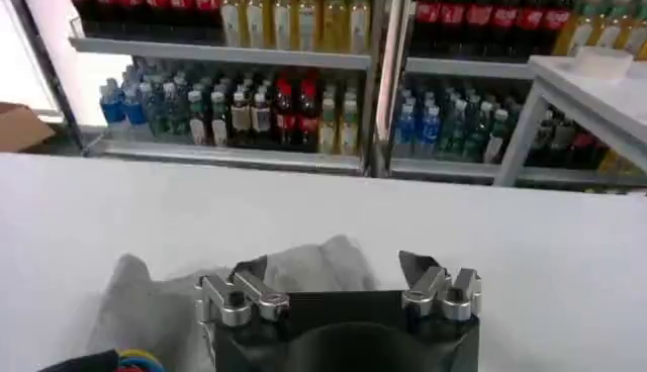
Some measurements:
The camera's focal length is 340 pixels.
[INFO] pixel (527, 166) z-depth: 112.4 cm
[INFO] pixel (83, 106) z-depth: 178.3 cm
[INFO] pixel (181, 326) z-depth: 19.6 cm
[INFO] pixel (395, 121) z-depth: 100.8 cm
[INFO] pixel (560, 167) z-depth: 112.9 cm
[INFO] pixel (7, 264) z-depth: 22.7 cm
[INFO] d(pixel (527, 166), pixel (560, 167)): 11.8 cm
